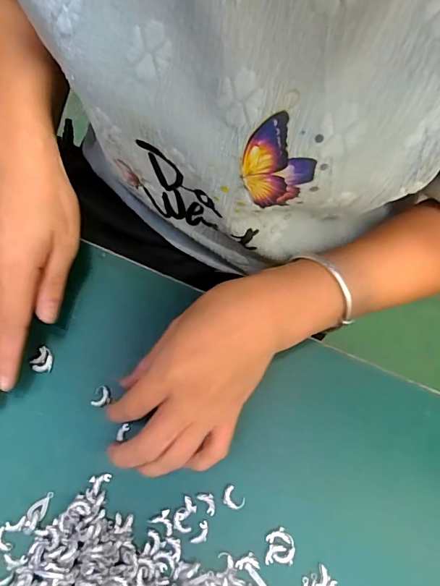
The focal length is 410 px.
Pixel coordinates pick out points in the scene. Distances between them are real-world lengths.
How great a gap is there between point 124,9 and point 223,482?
264 millimetres

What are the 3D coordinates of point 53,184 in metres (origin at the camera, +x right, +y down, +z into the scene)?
(-0.109, -0.071, 0.268)

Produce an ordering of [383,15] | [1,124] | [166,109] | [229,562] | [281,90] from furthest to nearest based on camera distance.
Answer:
[1,124], [229,562], [166,109], [281,90], [383,15]

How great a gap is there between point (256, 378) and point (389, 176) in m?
0.140

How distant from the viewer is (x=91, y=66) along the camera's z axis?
205 millimetres

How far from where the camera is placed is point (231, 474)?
26.2 centimetres

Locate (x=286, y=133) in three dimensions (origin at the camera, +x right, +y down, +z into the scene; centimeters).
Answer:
(3.1, -7.4, 19.1)

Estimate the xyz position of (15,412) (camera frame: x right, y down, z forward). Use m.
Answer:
(-0.136, 0.079, 0.273)

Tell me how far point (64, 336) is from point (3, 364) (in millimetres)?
48

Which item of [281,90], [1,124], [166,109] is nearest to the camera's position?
[281,90]

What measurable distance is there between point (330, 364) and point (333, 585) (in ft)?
0.429

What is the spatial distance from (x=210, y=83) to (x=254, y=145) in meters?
0.034

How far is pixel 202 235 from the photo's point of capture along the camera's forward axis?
0.314 m

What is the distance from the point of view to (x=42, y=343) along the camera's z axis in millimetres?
284

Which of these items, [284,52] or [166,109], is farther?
[166,109]

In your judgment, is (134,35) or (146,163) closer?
(134,35)

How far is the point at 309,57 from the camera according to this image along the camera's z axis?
0.573ft

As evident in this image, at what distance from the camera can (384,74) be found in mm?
172

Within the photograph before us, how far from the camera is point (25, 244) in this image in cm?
25.2

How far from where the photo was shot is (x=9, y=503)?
257 millimetres

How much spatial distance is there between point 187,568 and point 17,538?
4.08 inches

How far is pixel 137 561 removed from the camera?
242 mm
